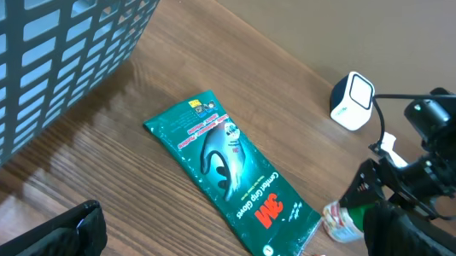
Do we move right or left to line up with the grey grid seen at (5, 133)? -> Pretty sure it's left.
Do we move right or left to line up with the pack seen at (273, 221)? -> Pretty sure it's right.
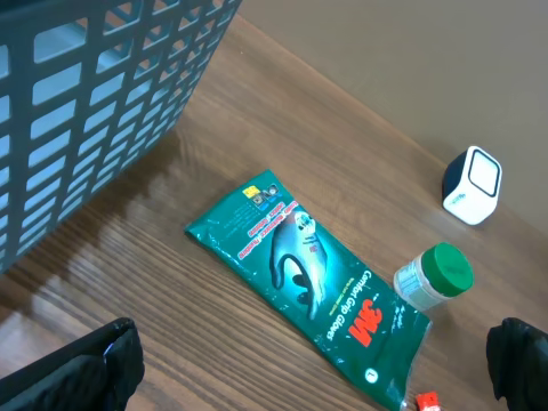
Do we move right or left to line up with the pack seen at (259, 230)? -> Pretty sure it's left.
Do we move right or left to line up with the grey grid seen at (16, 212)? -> Pretty sure it's left.
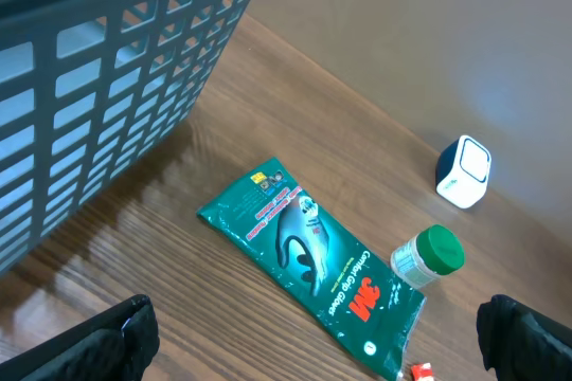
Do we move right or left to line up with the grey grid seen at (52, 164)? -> Pretty sure it's left.
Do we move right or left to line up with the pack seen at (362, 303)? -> Pretty sure it's right.
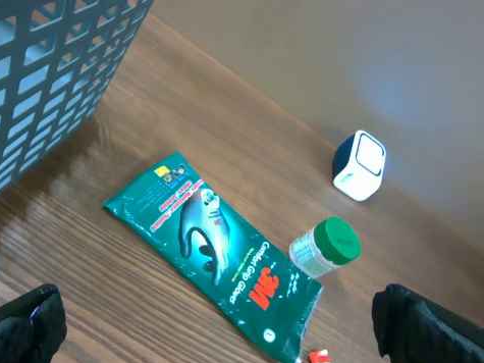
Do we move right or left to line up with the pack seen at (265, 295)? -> Pretty sure it's right.
